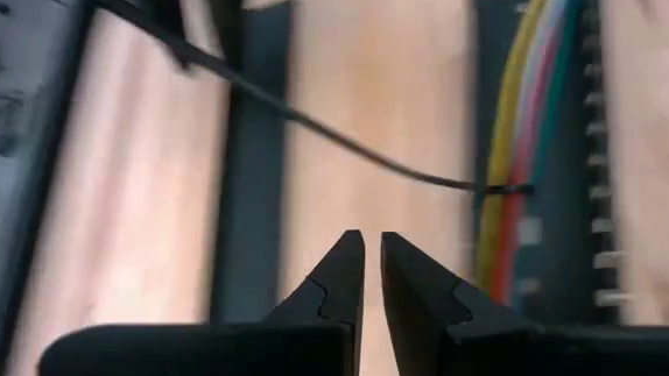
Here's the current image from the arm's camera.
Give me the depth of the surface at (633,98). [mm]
174 millimeters from the camera.

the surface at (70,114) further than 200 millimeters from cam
yes

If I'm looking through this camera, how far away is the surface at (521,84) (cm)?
19.4 centimeters from the camera.

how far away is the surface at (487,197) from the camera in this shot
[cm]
Its depth is about 18.5 centimeters.

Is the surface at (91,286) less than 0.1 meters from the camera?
no

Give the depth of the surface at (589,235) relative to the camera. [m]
Depth: 0.164 meters.

